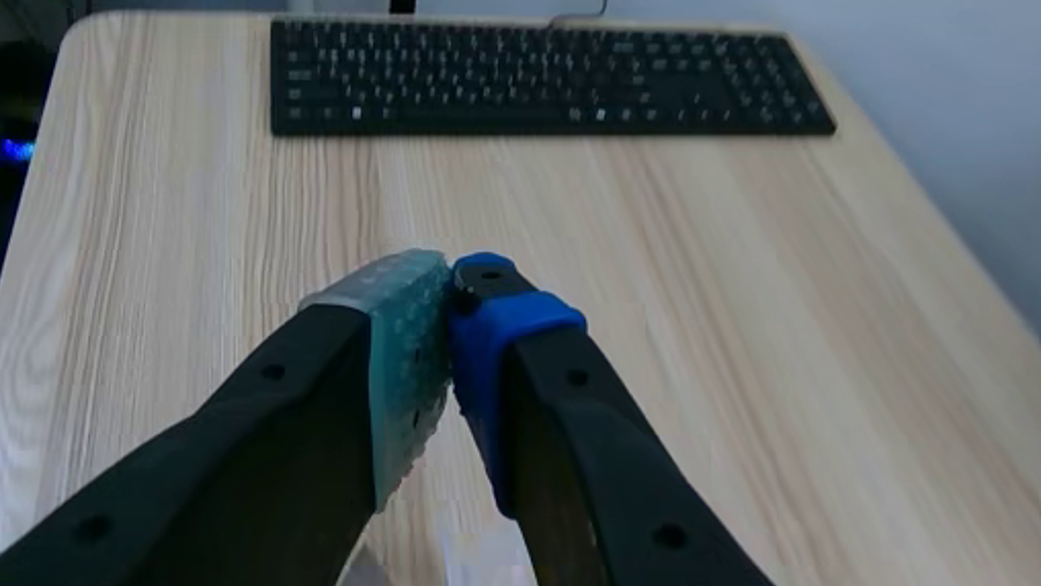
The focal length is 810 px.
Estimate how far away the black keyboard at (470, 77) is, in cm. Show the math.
Real span ≈ 40.7 cm
Endpoints: (271, 77), (810, 77)
Apparent span = 810 - 271 = 539 px
Depth = focal length * real span / apparent span = 810 * 40.7 / 539 = 61.2 cm
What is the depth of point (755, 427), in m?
0.423
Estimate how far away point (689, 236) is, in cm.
51.4
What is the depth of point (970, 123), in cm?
68.3
